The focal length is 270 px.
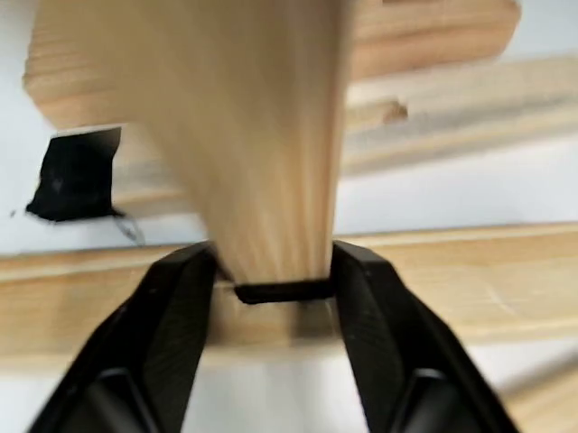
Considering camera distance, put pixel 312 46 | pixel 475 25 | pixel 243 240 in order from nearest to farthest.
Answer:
pixel 312 46, pixel 243 240, pixel 475 25

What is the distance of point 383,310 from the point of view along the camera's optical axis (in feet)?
0.197

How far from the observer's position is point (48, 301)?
99 mm

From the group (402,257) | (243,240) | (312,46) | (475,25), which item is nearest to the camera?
(312,46)

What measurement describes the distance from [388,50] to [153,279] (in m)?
0.148

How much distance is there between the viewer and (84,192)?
0.328 feet

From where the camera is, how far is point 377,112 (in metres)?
0.115

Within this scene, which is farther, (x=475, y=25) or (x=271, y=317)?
(x=475, y=25)

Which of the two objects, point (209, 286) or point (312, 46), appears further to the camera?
point (209, 286)

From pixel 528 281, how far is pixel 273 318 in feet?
0.297

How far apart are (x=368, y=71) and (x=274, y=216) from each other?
12.0cm

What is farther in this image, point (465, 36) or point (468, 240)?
point (465, 36)

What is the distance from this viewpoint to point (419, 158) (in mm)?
123

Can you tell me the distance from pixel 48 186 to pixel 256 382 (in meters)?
0.102

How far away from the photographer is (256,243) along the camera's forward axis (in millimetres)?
72

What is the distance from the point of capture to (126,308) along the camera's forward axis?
0.205 ft

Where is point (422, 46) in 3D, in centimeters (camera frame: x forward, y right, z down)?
(13.7, 6.9, -9.3)

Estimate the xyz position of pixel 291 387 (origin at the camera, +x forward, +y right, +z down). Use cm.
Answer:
(9.0, 0.2, 5.1)

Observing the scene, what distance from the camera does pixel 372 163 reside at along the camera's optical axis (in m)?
0.120

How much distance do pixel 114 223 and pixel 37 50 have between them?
0.090 m

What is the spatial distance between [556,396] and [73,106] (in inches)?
8.86

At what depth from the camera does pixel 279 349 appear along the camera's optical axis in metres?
0.091

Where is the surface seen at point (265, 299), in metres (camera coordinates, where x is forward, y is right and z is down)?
(0.094, -0.006, 0.023)
